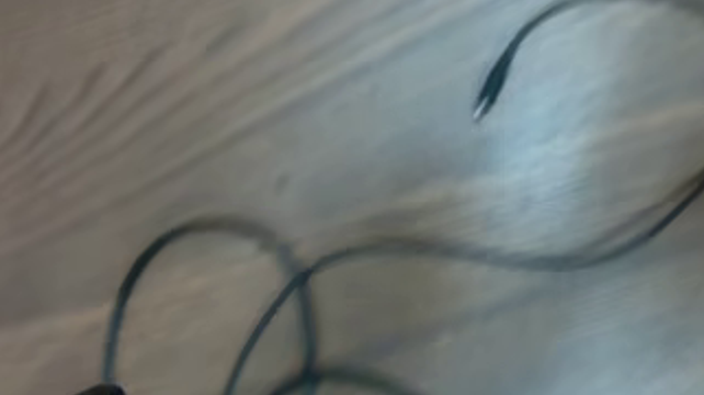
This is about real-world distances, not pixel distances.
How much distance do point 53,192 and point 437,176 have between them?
8.35 inches

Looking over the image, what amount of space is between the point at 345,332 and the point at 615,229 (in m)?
0.16

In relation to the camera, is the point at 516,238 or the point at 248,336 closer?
the point at 516,238

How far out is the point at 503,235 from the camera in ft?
1.28

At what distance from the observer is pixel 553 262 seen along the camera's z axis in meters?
0.39

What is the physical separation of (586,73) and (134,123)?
0.25 metres

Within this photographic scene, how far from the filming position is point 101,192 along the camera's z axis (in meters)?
0.43

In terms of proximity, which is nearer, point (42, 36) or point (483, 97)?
point (483, 97)

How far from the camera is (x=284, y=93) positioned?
16.06 inches

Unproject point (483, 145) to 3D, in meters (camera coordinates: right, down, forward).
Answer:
(0.073, -0.029, 0.391)

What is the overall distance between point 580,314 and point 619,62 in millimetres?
143

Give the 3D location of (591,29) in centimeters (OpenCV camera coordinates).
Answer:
(13.2, -9.4, 37.9)

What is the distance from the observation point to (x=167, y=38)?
0.42m

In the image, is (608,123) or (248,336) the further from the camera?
(248,336)

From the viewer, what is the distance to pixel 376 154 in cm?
40.1

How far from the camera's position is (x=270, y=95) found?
1.343ft

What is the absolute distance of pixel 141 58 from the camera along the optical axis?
0.42 m

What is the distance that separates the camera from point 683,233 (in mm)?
374

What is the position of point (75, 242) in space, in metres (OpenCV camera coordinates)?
(-0.149, 0.024, 0.429)

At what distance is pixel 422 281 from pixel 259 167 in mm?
110

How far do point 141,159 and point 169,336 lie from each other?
99mm
